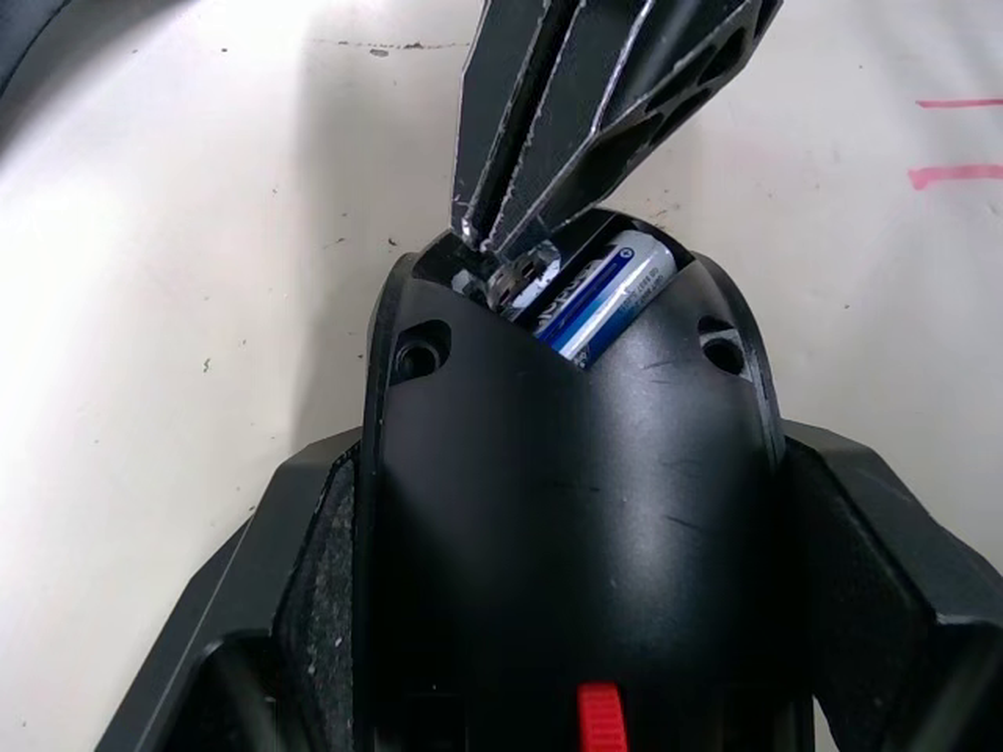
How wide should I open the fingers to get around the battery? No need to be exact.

1 cm

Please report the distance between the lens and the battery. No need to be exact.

9 cm

